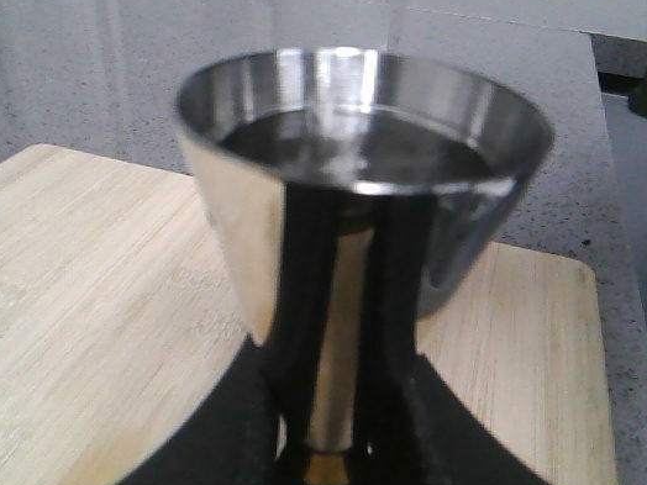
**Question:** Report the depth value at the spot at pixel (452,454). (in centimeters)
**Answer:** roughly 7.6cm

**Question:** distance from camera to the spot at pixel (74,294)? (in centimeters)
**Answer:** roughly 22.9cm

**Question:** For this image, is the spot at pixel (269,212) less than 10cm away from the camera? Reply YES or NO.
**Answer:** YES

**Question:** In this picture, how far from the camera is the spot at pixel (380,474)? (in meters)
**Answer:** roughly 0.071m

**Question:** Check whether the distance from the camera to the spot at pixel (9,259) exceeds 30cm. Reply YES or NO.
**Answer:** NO

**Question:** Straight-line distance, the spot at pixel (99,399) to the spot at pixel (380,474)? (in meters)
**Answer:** roughly 0.144m

